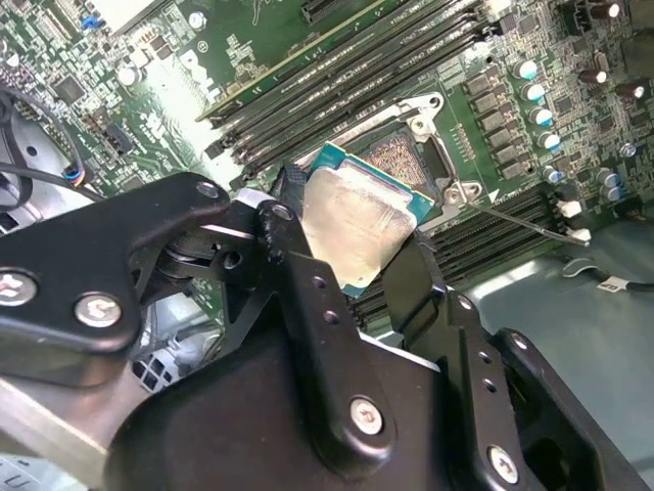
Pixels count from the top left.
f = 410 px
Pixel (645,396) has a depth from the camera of 16.5 centimetres.
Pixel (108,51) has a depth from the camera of 20.1 centimetres.
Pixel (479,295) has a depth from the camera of 26.2 centimetres.
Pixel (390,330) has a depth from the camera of 27.9 centimetres.
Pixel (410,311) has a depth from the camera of 12.8 centimetres.
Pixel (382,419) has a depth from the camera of 6.3 centimetres.
